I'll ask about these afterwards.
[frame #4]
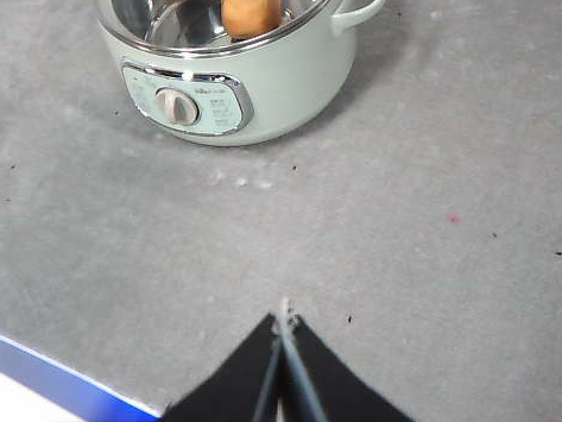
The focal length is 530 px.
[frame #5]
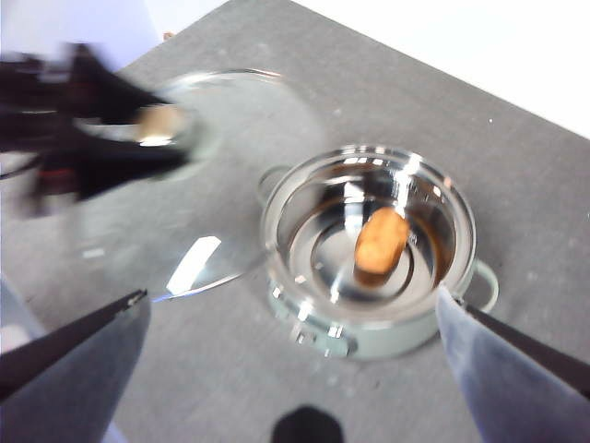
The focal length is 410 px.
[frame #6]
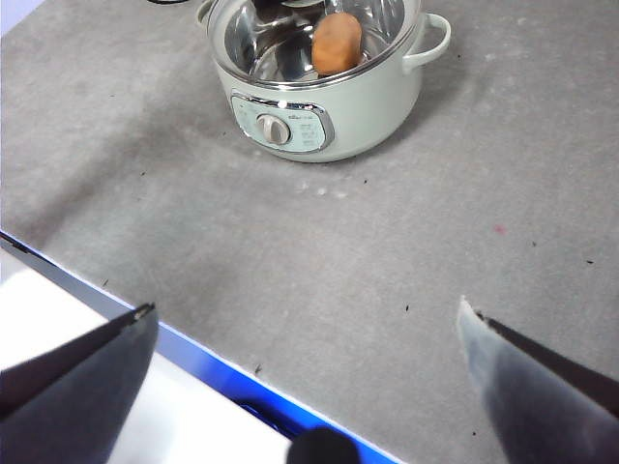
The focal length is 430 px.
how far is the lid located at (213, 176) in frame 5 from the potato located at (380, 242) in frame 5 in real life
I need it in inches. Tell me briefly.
Close to 13.0in.
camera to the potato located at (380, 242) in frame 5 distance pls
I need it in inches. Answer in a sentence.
The camera is 19.4in from the potato located at (380, 242) in frame 5.
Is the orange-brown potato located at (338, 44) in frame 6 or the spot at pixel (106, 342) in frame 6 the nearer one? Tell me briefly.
Should be the spot at pixel (106, 342) in frame 6.
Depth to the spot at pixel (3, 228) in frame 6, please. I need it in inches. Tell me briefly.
Looks like 22.6in.
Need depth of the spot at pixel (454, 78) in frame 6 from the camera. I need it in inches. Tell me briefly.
Around 22.9in.
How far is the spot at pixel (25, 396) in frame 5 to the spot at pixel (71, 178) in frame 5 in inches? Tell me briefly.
About 10.3in, straight-line.
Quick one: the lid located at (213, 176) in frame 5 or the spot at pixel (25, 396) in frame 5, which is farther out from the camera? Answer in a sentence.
The lid located at (213, 176) in frame 5 is the farther one.
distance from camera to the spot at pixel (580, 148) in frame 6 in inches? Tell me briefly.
19.6in from the camera.
